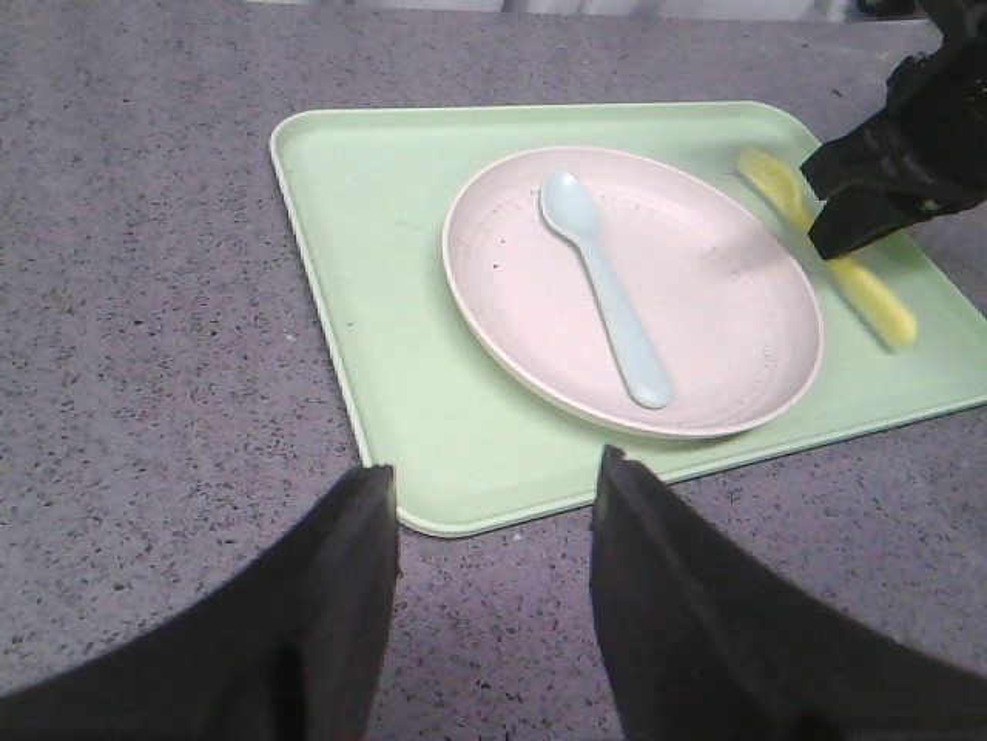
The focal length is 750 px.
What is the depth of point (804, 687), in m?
0.061
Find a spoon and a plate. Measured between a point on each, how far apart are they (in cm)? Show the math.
Spoon: pixel (571, 212), depth ~ 42.4 cm
Plate: pixel (725, 301), depth ~ 41.5 cm
Difference across the image ~ 9.7 cm
Depth difference = 42.4 - 41.5 = 0.9 cm
Straight-line distance = sqrt(difference across the image**2 + depth difference**2) = sqrt(9.7**2 + 0.9**2) = 9.7 cm
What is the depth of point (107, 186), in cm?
38.0
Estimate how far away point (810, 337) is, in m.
0.381
